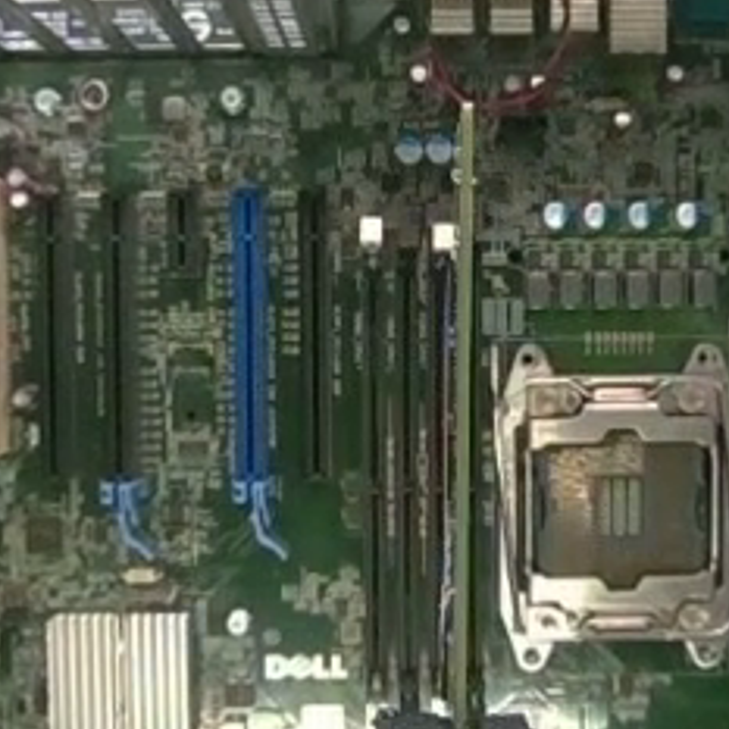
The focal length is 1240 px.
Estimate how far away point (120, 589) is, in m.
0.388
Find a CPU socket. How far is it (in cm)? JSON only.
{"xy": [617, 464], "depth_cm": 38.5}
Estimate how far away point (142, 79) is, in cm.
38.5
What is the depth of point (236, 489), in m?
0.377
